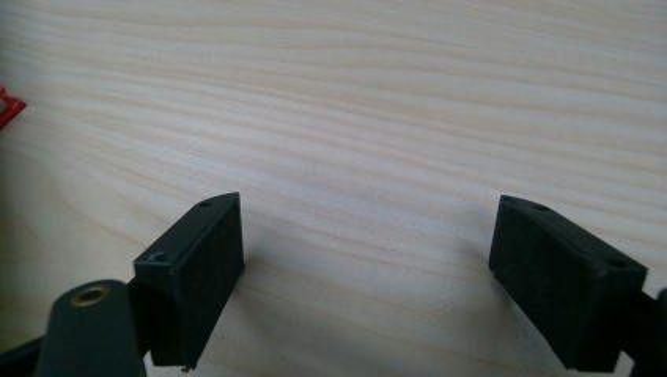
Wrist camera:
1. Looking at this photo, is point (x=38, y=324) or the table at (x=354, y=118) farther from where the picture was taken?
The table at (x=354, y=118), I'd say.
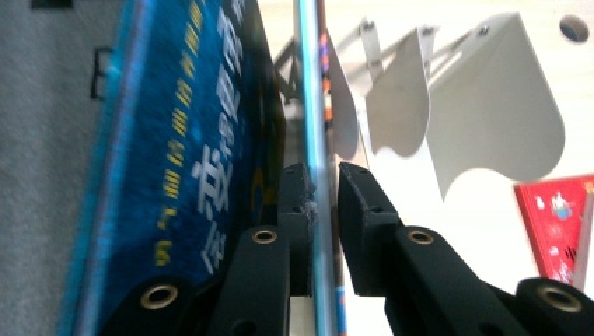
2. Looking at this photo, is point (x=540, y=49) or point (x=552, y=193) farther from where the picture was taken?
Point (x=540, y=49), I'd say.
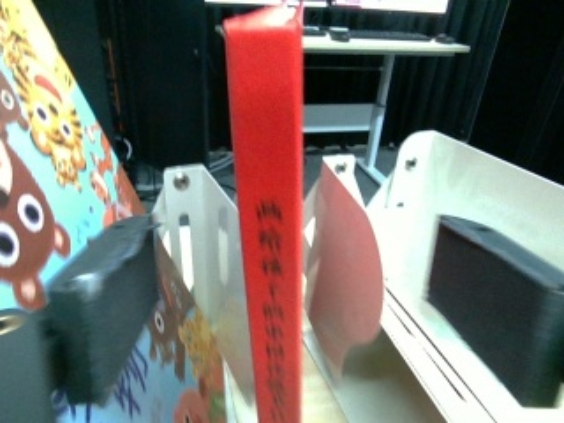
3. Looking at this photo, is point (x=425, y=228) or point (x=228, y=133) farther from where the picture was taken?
Point (x=228, y=133), I'd say.
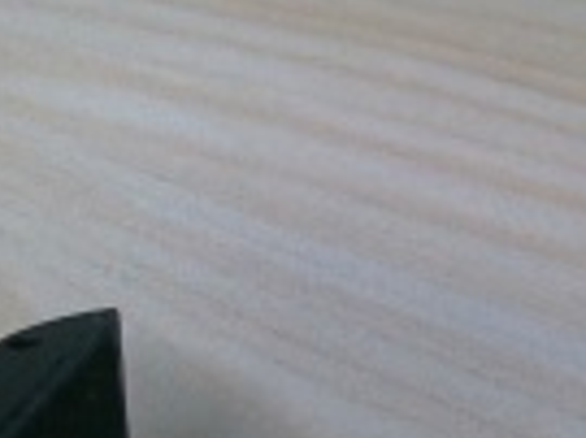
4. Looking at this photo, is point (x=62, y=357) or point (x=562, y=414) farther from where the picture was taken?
Point (x=562, y=414), I'd say.
